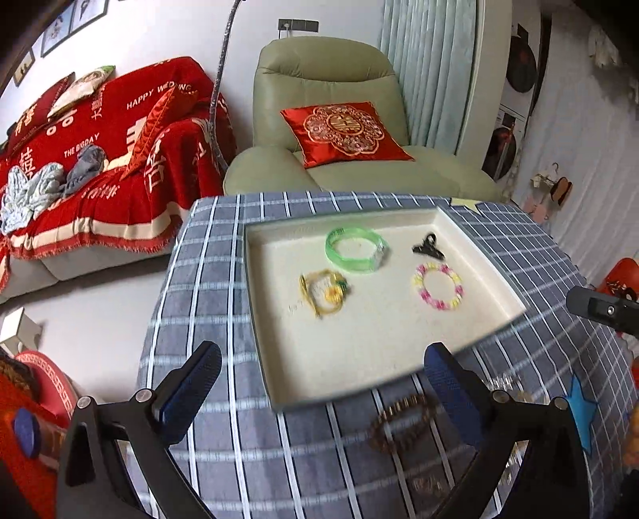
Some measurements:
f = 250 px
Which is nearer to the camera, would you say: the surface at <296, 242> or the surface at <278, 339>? surface at <278, 339>
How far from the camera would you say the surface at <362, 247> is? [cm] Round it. 31
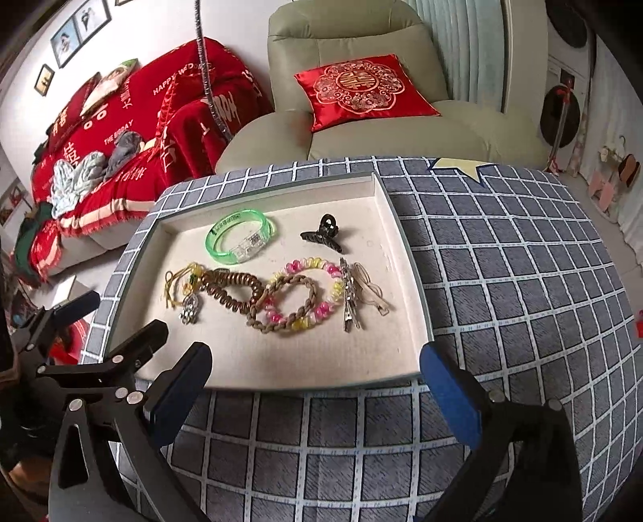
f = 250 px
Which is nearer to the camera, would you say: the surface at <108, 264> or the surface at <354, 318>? surface at <354, 318>
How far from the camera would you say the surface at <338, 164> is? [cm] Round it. 33
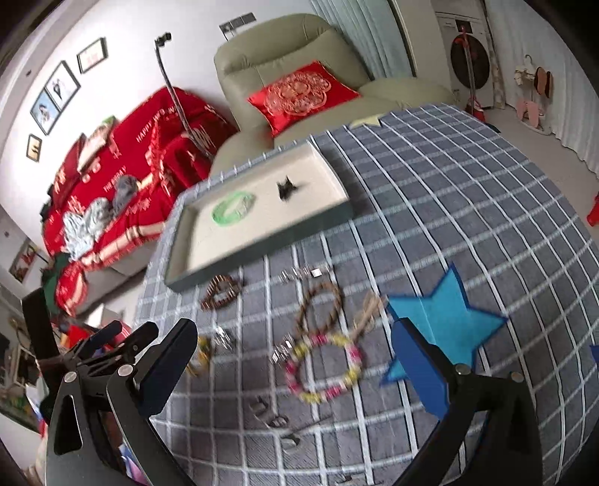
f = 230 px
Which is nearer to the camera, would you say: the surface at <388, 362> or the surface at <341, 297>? surface at <388, 362>
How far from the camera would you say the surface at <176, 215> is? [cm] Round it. 50
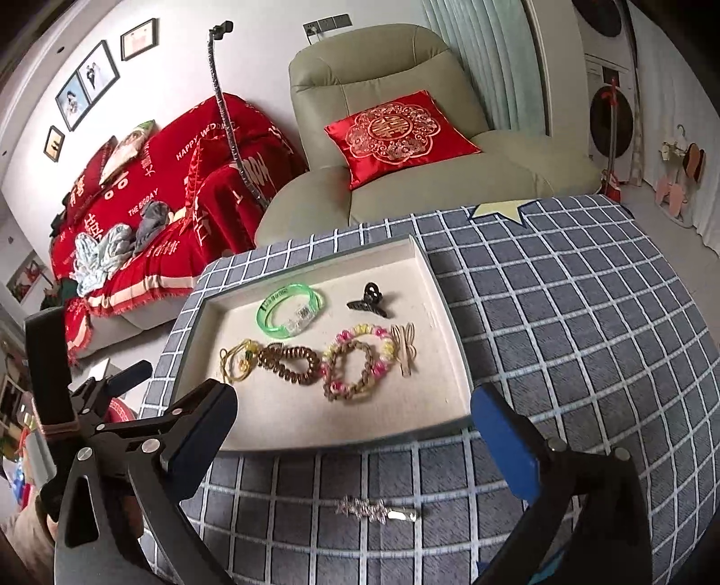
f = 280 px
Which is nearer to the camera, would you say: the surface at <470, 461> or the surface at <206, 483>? surface at <470, 461>
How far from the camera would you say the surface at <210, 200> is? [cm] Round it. 74
